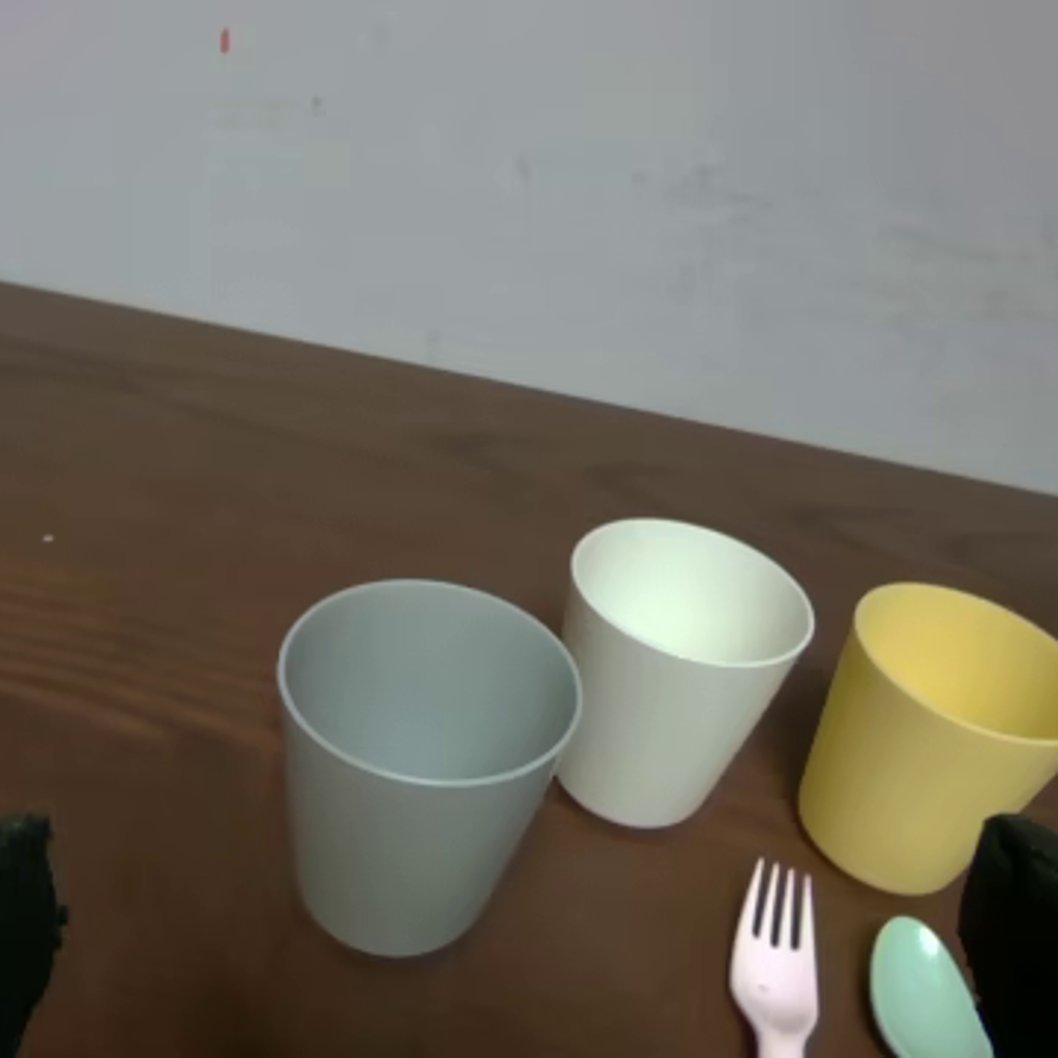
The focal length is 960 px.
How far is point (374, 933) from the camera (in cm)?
25.8
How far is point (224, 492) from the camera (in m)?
0.45
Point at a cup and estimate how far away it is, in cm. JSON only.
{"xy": [918, 724], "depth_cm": 27.7}
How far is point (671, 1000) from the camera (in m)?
0.27
